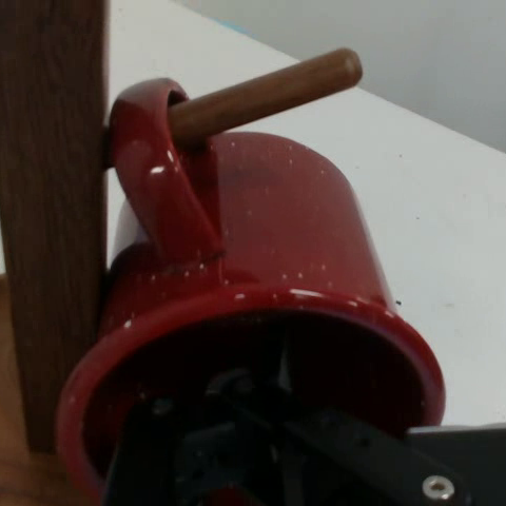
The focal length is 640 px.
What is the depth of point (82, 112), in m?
0.136
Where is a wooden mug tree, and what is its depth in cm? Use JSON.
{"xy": [45, 210], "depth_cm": 15.1}
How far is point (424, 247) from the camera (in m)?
0.384
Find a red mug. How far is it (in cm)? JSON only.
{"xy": [288, 232], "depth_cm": 16.2}
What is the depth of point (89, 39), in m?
0.126
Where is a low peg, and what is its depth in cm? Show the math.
Pixel: (268, 90)
Opposite edges: (171, 129), (360, 65)
Size in the image = √((360 - 171)² + (129 - 65)²) = 200 px
Physical size ≈ 4.7 cm
Distance from the camera = focal length · physical size / size in the image = 640 · 4.7 / 200 = 15.0 cm
